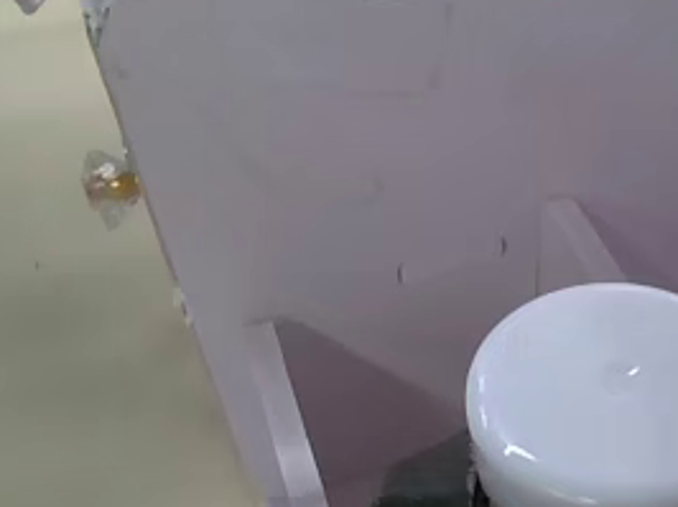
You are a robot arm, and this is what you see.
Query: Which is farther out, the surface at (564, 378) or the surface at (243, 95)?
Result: The surface at (243, 95)
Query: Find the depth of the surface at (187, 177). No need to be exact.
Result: 6 inches
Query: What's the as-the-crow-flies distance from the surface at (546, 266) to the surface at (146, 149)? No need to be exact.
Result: 3 inches
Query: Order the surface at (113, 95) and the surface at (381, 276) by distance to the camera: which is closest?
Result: The surface at (113, 95)
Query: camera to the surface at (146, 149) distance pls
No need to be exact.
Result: 6 inches
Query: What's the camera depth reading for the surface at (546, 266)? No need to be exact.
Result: 7 inches
